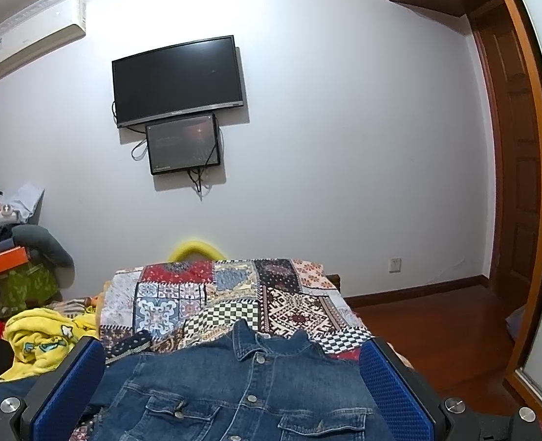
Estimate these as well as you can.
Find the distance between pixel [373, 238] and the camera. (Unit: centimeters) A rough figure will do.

Approx. 183 cm.

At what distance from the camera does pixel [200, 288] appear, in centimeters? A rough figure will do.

Approx. 91 cm.

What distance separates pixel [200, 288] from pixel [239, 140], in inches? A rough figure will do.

Approx. 39 in.

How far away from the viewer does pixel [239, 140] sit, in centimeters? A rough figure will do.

Approx. 166 cm.

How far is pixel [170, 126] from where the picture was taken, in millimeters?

Approx. 1530 mm.

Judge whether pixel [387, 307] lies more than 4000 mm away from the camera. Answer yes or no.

No.

